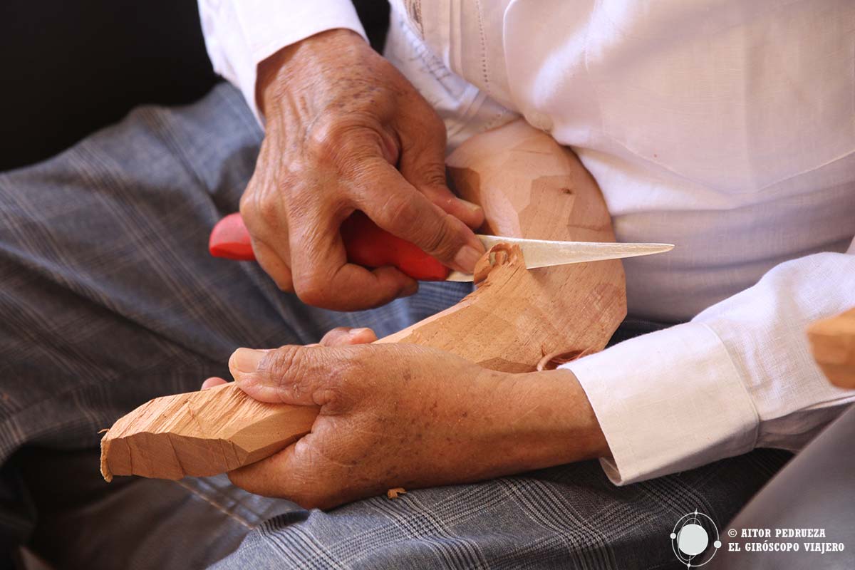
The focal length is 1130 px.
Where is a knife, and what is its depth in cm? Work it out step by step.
Position in the image: (420, 262)
Edge pixels: (211, 242), (670, 249)
Size in pixels = sqrt((670 - 211)**2 + (249 - 242)**2) = 459 px
Physical size ~ 22.6 cm
Distance from the camera = focal length * physical size / size in pixels = 1130 * 22.6 / 459 = 55.6 cm
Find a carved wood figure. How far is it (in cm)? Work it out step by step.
Position in the image: (464, 330)
Edge pixels: (110, 479), (605, 210)
Size in pixels = sqrt((605 - 110)**2 + (479 - 210)**2) = 563 px
Physical size ~ 25.7 cm
Distance from the camera = focal length * physical size / size in pixels = 1130 * 25.7 / 563 = 51.6 cm
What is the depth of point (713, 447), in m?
0.480
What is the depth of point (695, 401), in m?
0.478
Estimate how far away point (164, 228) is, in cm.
66.6
